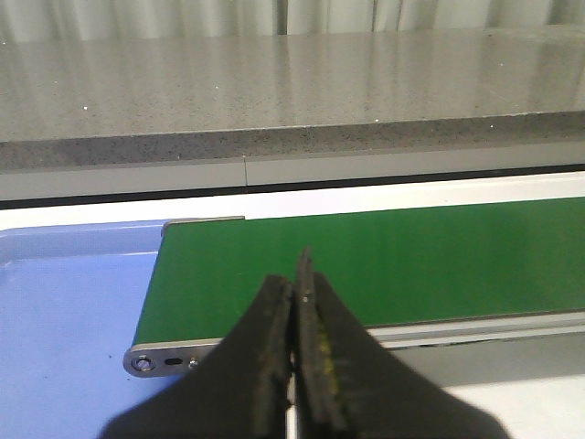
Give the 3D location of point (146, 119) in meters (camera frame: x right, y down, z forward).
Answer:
(-0.198, -0.108, 0.609)

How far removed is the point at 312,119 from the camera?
1.950ft

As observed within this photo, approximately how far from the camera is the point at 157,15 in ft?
3.580

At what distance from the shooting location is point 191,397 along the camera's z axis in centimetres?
6.4

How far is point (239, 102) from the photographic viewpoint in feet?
2.174

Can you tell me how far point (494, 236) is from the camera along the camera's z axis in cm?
40.2

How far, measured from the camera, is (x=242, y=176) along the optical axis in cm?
61.1

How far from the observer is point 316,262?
380 millimetres

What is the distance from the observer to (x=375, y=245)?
397mm

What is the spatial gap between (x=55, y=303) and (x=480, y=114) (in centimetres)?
54.3

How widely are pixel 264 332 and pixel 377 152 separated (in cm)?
54.0

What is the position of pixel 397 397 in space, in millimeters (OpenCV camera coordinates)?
(15, 28, 63)

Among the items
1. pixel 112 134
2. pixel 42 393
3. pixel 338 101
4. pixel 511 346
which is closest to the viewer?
pixel 42 393

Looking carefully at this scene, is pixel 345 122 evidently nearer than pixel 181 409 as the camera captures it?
No

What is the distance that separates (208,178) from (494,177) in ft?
1.317

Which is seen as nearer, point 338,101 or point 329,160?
point 329,160

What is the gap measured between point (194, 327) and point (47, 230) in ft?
0.879

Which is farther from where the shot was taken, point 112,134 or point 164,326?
point 112,134

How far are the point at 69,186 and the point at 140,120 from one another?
0.417 ft

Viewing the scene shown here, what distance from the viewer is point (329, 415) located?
0.206 feet

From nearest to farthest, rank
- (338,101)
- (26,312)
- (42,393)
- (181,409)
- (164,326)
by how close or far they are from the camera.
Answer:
(181,409), (164,326), (42,393), (26,312), (338,101)

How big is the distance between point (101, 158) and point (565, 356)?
21.35 inches

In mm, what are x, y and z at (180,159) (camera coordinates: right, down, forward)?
(-147, -52, 585)
